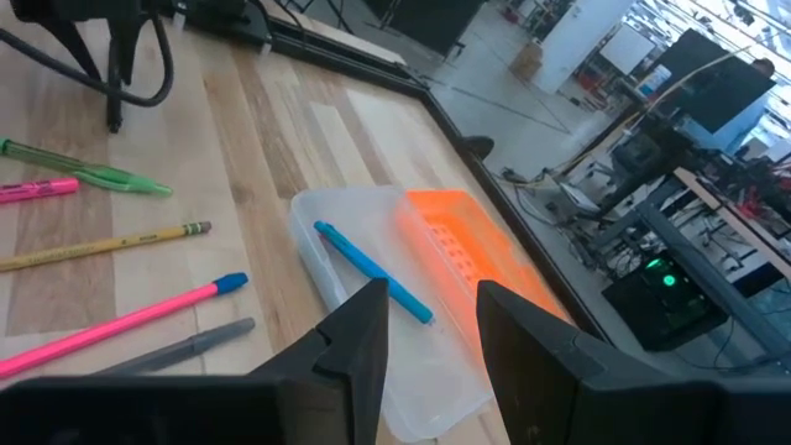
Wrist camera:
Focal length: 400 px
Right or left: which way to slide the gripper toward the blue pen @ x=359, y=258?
left

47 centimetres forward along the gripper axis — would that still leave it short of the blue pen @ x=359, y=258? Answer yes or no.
no

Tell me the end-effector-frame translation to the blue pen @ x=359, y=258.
left by 4.4 centimetres, then down by 9.7 centimetres, then forward by 22.8 centimetres

